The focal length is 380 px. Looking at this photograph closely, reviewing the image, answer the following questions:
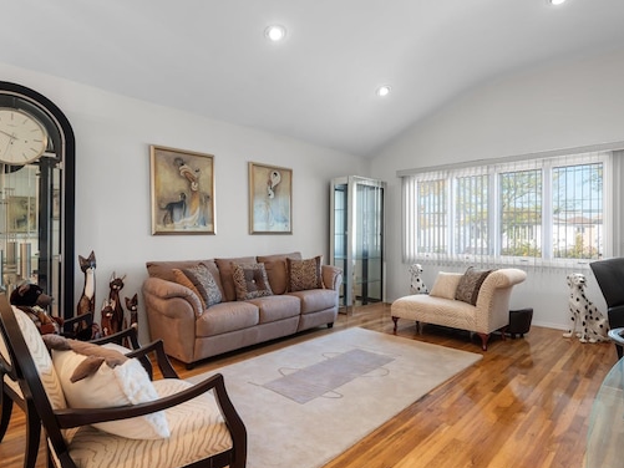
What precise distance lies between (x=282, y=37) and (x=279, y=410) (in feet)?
10.4

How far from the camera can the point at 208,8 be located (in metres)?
3.10

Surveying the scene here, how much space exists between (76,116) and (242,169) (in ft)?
6.04

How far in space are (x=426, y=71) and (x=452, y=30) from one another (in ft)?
2.50

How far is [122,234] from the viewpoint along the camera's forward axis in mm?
3912

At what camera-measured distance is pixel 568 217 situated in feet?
15.1

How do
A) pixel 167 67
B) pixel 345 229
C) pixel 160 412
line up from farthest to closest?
pixel 345 229, pixel 167 67, pixel 160 412

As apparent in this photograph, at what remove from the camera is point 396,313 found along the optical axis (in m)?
4.62

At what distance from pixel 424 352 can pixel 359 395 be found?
1.21 meters

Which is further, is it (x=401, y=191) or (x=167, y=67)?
(x=401, y=191)

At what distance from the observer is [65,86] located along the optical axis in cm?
352

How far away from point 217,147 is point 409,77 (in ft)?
8.22

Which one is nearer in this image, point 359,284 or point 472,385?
point 472,385

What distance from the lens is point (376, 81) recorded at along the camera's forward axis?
15.2 feet

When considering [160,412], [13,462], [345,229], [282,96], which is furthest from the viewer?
[345,229]

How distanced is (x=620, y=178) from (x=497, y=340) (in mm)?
2351

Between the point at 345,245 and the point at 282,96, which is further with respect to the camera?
the point at 345,245

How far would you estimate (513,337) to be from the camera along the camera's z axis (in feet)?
14.2

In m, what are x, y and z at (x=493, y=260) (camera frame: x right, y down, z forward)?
(2.54, 0.37, 5.20)

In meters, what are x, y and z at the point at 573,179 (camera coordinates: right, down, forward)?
(3.25, -0.67, 4.57)

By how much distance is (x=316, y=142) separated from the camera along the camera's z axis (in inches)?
229

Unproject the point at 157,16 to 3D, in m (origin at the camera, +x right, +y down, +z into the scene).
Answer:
(-1.21, -1.72, 3.10)

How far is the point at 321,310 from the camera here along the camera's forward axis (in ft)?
15.3
